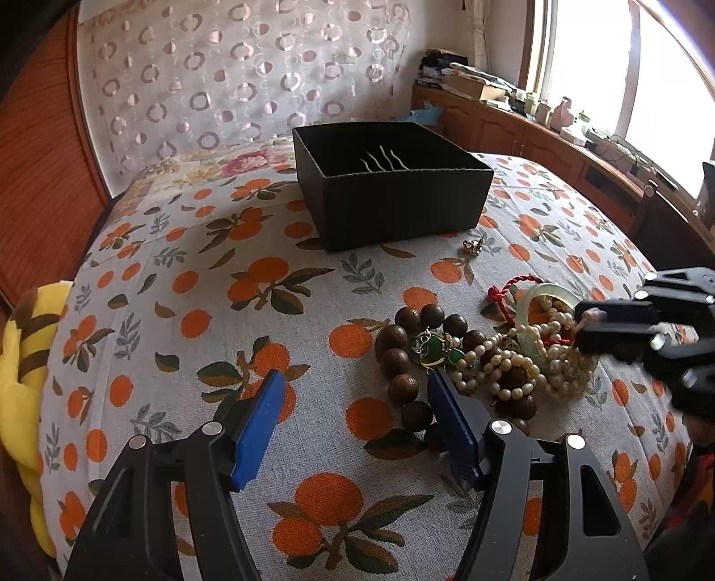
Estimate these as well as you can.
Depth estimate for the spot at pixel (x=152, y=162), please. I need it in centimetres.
It's roughly 137.9 cm from the lens.
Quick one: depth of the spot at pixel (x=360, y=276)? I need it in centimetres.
The depth is 17.1 cm.
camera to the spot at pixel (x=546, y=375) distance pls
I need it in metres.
Somewhere near 0.115 m.
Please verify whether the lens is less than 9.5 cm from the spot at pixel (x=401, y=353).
no
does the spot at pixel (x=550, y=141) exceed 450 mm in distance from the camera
yes
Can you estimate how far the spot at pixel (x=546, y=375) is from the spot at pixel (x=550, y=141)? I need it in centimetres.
Just about 144.5 cm.
